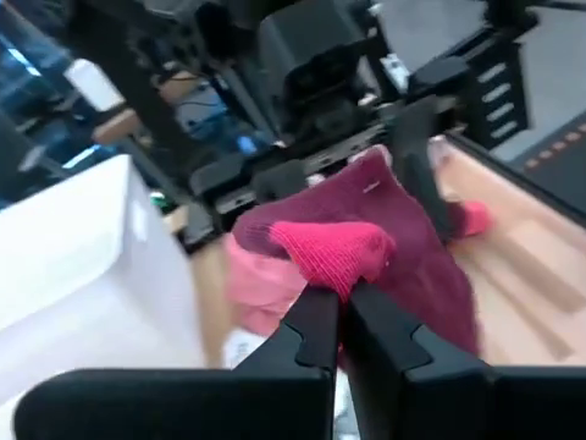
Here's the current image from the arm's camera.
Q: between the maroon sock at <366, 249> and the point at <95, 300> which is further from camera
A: the point at <95, 300>
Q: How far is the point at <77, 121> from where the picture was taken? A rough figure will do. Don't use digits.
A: three hundred seventy-nine centimetres
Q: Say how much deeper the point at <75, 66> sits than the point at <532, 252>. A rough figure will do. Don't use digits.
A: one hundred forty-eight centimetres
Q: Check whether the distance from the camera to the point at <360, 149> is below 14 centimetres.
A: no
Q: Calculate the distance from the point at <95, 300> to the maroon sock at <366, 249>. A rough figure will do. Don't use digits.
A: thirty-four centimetres
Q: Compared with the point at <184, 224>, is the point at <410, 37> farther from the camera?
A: yes
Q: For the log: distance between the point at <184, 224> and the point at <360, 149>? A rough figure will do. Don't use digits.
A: fifty-eight centimetres
